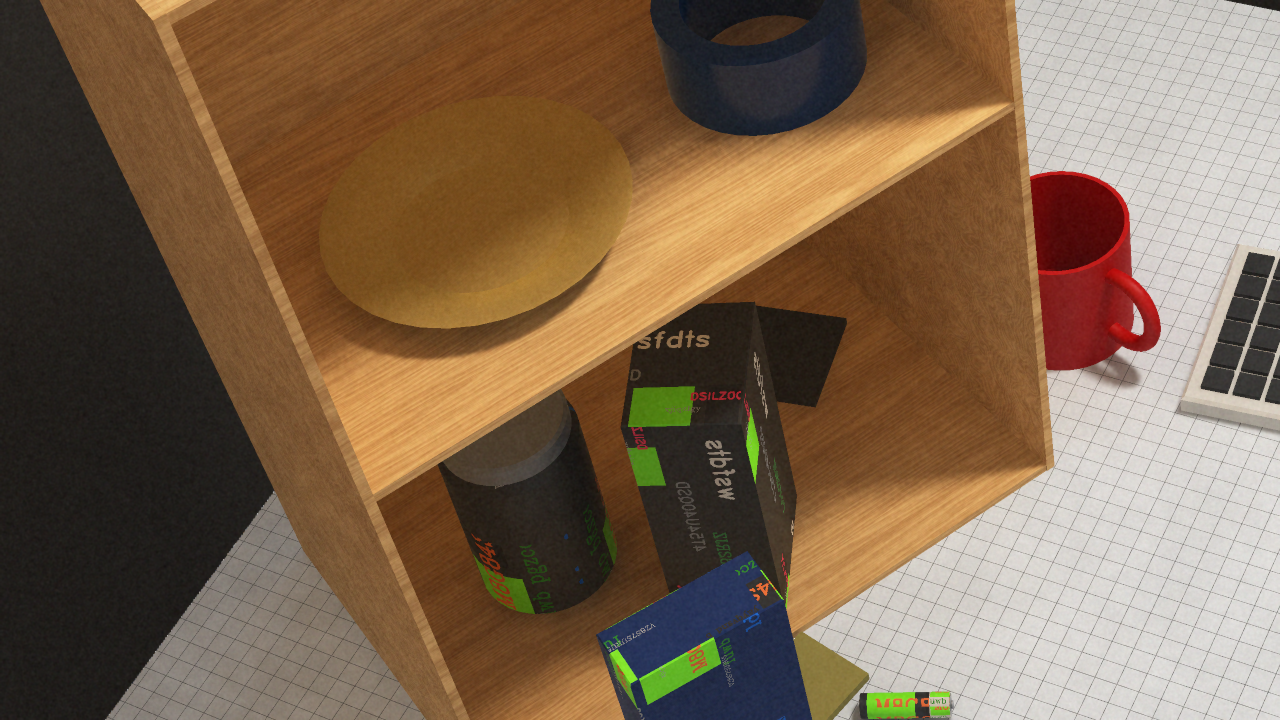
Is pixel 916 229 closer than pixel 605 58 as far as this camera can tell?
No

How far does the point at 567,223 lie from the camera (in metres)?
1.21

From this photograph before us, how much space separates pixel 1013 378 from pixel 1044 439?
0.04 meters

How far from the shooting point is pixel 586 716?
1.37 meters

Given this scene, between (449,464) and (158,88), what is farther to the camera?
(449,464)

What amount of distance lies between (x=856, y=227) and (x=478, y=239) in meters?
0.35

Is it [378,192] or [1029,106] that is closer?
[378,192]

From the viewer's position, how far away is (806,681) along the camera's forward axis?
53.64 inches

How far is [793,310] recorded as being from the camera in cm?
154.7

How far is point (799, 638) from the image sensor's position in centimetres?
138.2

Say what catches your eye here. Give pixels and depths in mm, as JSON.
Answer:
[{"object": "box", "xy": [710, 445], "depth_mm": 1282}, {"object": "battery", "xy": [906, 705], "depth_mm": 1332}]

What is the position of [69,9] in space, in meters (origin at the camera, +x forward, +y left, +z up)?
(1.088, 0.256, 0.157)

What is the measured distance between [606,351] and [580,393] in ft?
1.26

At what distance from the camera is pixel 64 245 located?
1726mm

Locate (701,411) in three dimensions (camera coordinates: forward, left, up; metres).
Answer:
(1.275, -0.032, -0.027)

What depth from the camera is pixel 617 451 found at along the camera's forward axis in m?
1.50

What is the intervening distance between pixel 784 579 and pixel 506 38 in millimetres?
347

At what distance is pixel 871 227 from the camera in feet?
4.82
